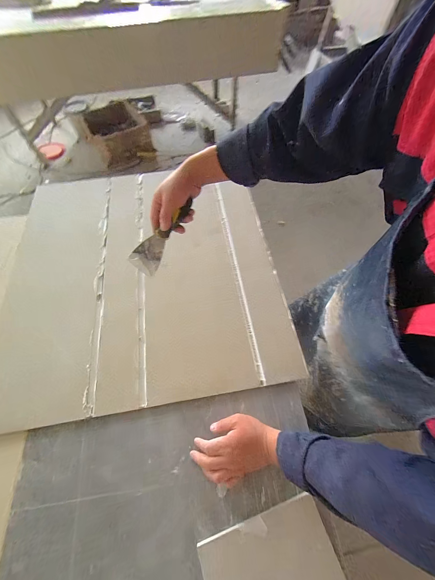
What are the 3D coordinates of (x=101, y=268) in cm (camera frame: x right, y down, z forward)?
(-34.2, -6.2, 63.2)

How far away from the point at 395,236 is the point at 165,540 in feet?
1.987

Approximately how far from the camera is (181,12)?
1.477 meters

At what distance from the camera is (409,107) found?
21.7cm

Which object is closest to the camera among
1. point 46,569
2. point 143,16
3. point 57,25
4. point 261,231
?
point 46,569

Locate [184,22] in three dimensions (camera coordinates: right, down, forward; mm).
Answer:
(-236, -1908, 1533)

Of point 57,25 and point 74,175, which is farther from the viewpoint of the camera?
point 74,175

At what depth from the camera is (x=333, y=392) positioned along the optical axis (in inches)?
21.32

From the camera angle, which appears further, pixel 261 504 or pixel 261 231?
pixel 261 231

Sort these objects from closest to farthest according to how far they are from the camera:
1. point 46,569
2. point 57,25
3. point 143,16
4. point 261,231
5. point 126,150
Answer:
point 46,569, point 261,231, point 57,25, point 143,16, point 126,150

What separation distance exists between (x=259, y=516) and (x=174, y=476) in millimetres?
174

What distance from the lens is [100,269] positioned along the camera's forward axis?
0.629 m

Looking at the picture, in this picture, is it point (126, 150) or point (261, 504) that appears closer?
point (261, 504)

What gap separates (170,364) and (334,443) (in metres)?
0.356

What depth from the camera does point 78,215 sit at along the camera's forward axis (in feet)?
2.408

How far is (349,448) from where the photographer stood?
329mm

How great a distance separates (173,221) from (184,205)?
4.1 centimetres

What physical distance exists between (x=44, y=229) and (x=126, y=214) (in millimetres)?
253

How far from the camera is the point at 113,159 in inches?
87.60

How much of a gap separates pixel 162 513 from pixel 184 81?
8.953ft

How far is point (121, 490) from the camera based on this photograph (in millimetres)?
421

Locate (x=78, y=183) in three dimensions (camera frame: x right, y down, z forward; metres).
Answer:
(-0.489, -0.377, 0.759)

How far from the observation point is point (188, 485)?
16.45 inches
